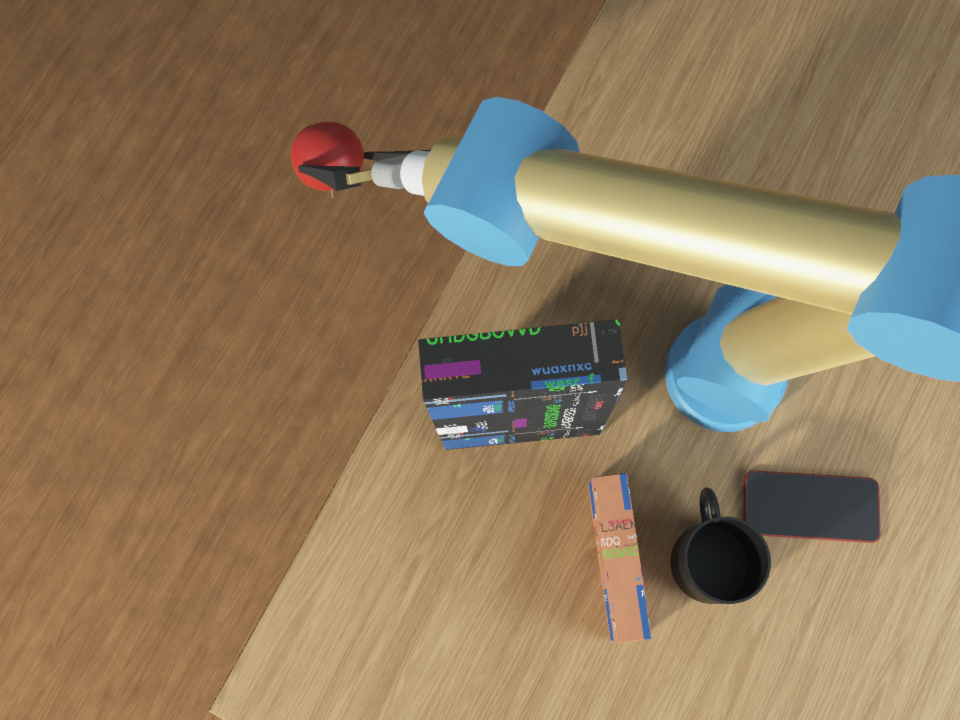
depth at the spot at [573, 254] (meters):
1.25
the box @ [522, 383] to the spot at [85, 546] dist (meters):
1.49
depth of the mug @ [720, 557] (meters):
1.16
